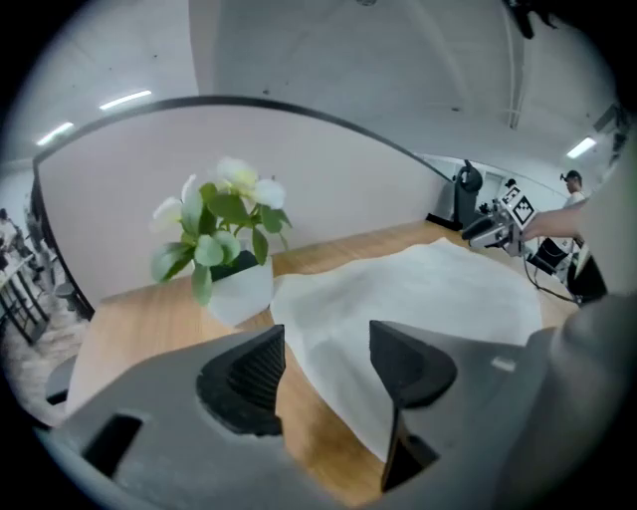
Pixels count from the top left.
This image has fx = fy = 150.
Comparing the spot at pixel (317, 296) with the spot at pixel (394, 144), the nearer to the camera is the spot at pixel (317, 296).
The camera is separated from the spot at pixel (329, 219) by 32 centimetres.
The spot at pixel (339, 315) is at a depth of 16 centimetres.
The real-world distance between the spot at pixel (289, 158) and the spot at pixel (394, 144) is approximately 30 centimetres.
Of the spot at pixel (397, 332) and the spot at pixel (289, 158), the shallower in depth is the spot at pixel (397, 332).
